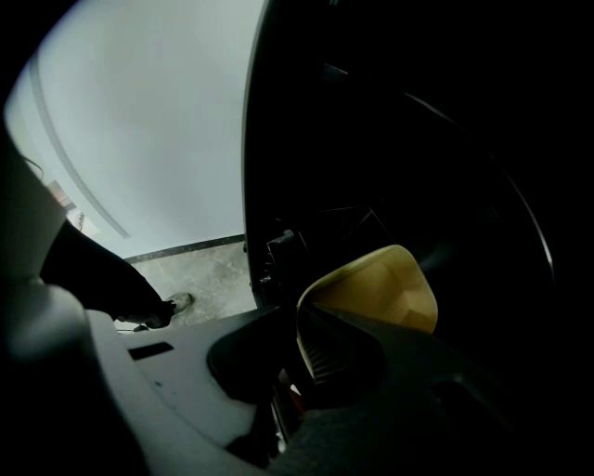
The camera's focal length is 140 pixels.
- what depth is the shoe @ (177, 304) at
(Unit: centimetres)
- Around 55.8 cm
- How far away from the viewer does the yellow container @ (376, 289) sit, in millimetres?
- Around 157 mm
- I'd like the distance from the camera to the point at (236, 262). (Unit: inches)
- Around 32.6 in
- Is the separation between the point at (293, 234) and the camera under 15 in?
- Yes
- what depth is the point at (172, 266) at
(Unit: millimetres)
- Around 693 mm
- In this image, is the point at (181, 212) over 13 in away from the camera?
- Yes
